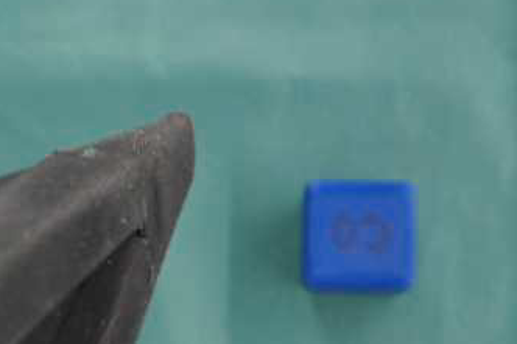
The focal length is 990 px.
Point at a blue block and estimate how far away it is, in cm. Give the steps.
Location: (362, 235)
Opposite edges: (301, 237), (416, 237)
Apparent size = 416 - 301 = 115 px
True size ≈ 4.1 cm
Depth = focal length × true size / apparent size = 990 × 4.1 / 115 = 35.3 cm
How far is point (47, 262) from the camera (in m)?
0.105
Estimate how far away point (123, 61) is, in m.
0.403
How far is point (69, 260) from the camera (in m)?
0.112
